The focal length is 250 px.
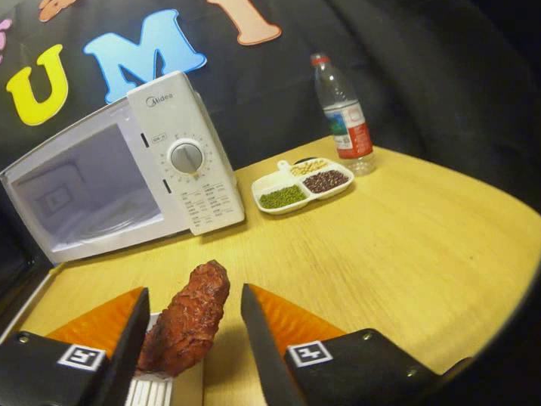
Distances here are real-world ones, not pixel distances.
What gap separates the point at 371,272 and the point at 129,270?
1.017ft

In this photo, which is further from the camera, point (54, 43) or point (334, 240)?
point (54, 43)

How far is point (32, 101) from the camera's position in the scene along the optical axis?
493 millimetres

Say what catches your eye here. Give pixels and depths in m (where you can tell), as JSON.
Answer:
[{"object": "divided dish", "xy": [302, 187], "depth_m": 0.359}, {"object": "bottle", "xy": [344, 115], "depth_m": 0.337}, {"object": "worktop", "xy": [408, 266]}, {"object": "microwave", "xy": [128, 175]}]

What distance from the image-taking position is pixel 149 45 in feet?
1.826

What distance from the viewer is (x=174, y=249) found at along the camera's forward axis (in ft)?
1.083

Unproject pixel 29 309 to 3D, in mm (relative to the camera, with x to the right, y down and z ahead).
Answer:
(-371, 220, 222)

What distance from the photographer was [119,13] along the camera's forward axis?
478 mm

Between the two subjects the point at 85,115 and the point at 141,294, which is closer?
the point at 141,294

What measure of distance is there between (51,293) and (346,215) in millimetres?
485

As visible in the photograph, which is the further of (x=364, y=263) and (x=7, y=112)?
(x=7, y=112)

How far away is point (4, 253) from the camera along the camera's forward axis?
0.262 metres

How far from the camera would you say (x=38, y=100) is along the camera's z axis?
19.77 inches

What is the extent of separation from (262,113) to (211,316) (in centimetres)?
69.1

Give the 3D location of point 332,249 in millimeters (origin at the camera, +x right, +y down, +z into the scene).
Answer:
(64, 53, 241)

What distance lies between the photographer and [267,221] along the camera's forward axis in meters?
0.333

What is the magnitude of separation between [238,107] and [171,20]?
16.59 inches

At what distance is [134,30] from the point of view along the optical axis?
20.54 inches
